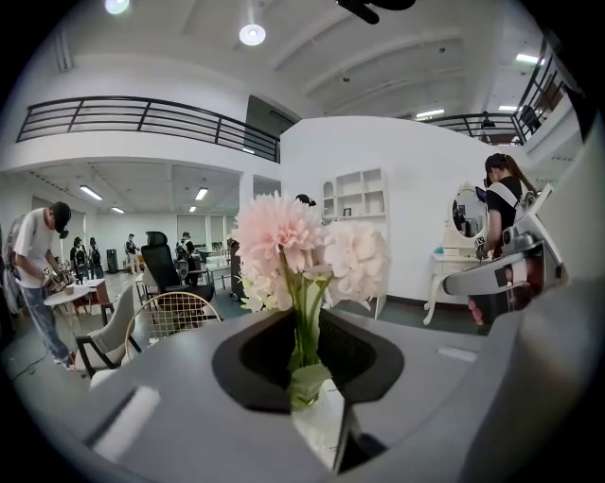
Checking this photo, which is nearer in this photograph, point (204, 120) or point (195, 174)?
point (204, 120)

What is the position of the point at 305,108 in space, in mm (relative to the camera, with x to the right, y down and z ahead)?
(107, -5024, 4190)

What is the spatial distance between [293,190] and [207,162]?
1848 mm

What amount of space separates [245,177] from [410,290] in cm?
359.8

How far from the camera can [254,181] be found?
11.529 feet

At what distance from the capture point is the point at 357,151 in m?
2.065

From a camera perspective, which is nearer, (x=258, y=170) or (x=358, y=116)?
(x=358, y=116)

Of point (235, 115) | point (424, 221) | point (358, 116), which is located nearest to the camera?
point (424, 221)

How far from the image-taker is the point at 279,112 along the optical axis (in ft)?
15.015

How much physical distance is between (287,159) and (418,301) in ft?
12.710

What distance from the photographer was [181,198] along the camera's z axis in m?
3.937

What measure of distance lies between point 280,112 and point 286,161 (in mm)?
3537

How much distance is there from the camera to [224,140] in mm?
2521

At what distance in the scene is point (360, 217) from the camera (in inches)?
80.32

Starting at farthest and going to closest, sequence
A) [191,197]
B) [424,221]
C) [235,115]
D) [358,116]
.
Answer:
[191,197], [235,115], [358,116], [424,221]

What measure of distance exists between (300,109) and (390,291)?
20.044ft

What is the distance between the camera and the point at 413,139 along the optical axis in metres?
1.469

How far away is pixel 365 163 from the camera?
200.2cm

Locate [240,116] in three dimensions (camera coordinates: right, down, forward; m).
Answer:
(-1.557, -3.160, 2.746)

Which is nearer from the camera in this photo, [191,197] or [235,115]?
[235,115]

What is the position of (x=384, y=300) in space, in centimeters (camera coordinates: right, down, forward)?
(121.0, 86.9, 185.6)

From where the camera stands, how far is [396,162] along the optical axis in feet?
5.557

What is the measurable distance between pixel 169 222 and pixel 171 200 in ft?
4.411
